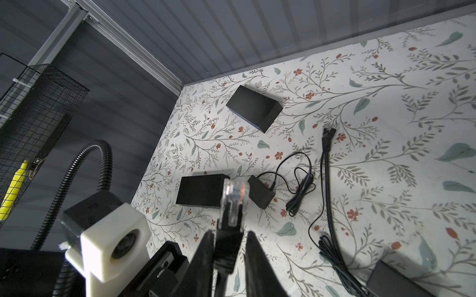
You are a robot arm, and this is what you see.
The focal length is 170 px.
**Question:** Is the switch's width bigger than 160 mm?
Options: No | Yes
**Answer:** No

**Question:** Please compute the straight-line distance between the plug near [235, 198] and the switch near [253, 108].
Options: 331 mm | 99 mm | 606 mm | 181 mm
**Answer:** 331 mm

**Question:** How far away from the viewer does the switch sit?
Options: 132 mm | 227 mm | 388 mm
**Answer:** 388 mm

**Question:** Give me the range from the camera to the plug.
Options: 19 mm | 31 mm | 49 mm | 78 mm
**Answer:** 78 mm

